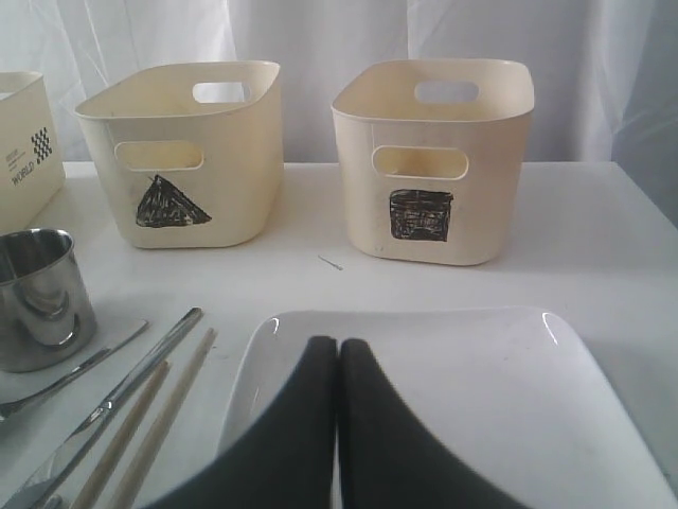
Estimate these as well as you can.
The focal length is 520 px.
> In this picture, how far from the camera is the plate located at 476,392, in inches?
Approx. 14.5 in
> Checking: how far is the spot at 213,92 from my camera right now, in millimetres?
Approx. 744 mm
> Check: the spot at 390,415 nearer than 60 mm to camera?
No
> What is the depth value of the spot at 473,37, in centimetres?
Approx. 72.1 cm
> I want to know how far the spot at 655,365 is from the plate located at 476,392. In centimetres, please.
Approx. 13.7 cm
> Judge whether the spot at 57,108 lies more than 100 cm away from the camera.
No
